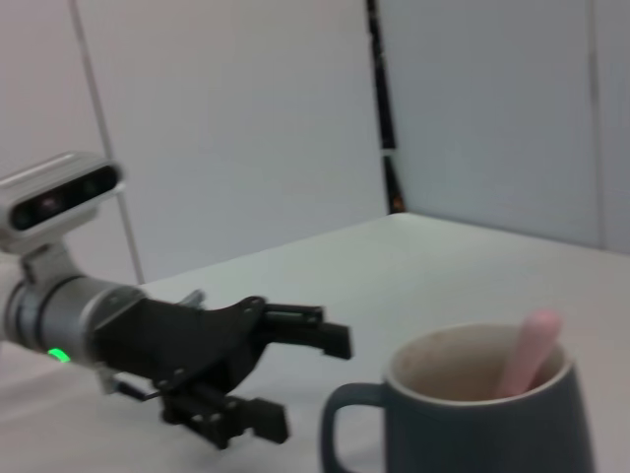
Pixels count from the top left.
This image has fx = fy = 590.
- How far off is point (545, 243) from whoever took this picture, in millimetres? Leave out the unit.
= 667
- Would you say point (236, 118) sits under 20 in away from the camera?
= No.
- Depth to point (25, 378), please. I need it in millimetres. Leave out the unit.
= 551
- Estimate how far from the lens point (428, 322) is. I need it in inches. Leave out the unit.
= 20.2
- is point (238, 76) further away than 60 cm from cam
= Yes.
